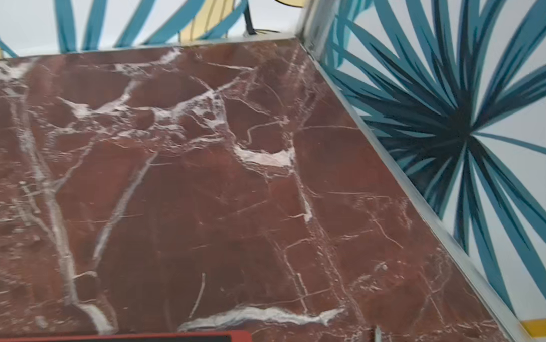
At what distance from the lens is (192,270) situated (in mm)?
262

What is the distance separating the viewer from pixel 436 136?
418 mm

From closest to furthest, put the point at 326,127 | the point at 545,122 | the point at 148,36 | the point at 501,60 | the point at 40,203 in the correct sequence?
1. the point at 40,203
2. the point at 545,122
3. the point at 501,60
4. the point at 326,127
5. the point at 148,36

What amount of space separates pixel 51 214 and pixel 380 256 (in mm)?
287

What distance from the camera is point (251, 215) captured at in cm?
30.8

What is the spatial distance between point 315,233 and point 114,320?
7.11 inches

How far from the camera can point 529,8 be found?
323 mm

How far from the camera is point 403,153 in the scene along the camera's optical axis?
0.463 meters

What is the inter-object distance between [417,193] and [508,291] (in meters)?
0.123

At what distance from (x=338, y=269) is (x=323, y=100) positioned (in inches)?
8.23

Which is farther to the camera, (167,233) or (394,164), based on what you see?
(394,164)

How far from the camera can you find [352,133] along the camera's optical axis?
0.411 meters

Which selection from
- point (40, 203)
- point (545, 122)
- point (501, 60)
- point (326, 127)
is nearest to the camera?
point (40, 203)

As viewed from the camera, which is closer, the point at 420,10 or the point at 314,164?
the point at 314,164

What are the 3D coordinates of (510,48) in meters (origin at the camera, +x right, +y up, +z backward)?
(0.203, 0.100, -0.340)

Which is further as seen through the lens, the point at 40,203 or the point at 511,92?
the point at 511,92

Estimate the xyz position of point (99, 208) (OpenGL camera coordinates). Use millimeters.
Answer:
(-151, -30, -270)

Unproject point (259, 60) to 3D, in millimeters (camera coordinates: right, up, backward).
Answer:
(-22, 137, -455)

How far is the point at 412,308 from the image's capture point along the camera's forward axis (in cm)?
29.8

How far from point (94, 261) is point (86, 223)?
0.034 metres

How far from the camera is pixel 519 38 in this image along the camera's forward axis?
333 mm

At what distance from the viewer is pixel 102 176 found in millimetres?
289

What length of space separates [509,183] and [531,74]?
0.302 ft
